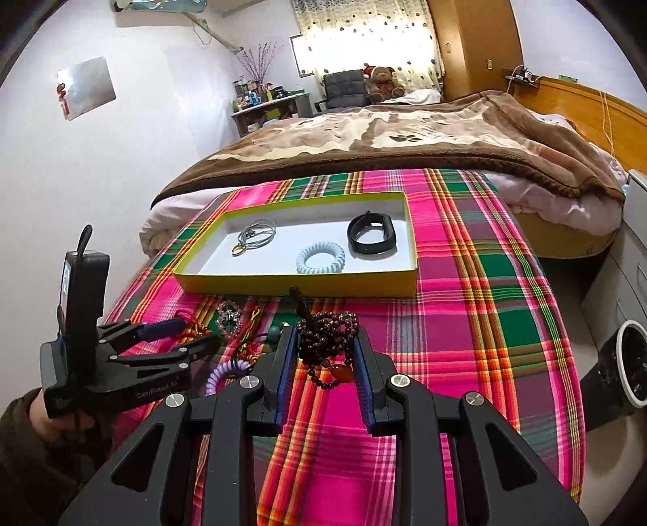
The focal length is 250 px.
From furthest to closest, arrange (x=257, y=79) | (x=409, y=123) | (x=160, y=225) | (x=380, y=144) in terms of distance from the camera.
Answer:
(x=257, y=79) > (x=409, y=123) > (x=380, y=144) > (x=160, y=225)

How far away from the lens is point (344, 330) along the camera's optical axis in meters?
0.112

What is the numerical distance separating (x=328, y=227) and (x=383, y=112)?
1.498 m

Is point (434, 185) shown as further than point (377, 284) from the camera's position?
Yes

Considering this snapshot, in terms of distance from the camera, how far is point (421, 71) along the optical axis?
67.66 inches

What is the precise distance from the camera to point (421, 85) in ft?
5.948

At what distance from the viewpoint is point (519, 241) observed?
22.5cm

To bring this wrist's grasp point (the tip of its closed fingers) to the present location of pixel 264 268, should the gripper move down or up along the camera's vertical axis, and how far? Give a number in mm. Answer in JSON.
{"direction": "up", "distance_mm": 41}

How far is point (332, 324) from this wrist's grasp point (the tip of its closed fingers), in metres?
0.021

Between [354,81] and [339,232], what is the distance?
2418 millimetres

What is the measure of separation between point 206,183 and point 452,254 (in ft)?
2.396

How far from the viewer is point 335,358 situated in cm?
11.4

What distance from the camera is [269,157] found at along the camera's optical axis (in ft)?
2.743

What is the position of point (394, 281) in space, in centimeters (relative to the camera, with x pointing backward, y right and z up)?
(-20.2, 6.1, -0.7)

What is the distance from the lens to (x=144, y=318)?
269 mm

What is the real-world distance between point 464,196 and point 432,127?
2.822 feet

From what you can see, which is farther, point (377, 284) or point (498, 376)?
point (377, 284)

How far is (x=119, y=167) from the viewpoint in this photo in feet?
3.404

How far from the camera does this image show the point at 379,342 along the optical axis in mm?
189

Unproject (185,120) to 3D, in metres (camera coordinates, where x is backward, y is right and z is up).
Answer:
(-1.509, -1.094, 1.214)

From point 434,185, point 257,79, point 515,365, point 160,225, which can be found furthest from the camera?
point 257,79

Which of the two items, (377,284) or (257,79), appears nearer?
(377,284)

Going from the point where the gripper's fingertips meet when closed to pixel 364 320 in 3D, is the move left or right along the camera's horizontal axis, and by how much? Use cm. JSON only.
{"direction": "right", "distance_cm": 3.5}

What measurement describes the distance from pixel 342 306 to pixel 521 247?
21.8cm

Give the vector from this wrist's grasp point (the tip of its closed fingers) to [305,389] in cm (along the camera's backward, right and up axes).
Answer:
(-4.2, -1.3, -5.1)

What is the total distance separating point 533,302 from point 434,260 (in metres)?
0.115

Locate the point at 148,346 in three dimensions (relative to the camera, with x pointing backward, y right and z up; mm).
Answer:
(-232, -203, -88)
